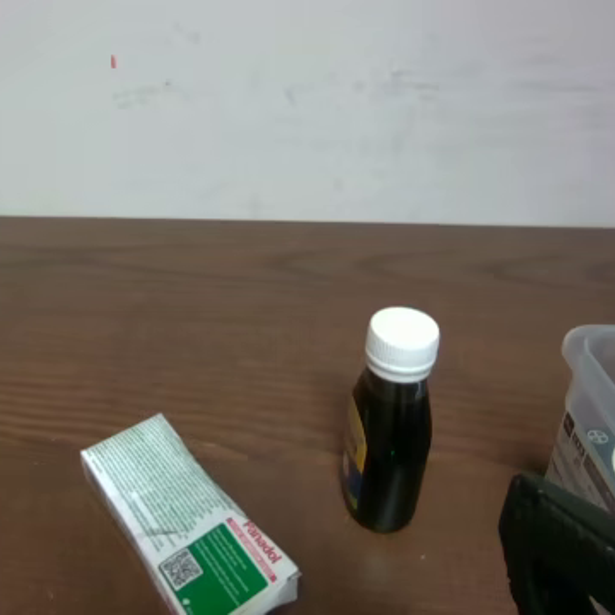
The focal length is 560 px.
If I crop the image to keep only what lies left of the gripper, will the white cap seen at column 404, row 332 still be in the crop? no
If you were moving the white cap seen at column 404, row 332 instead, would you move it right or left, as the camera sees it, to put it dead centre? left
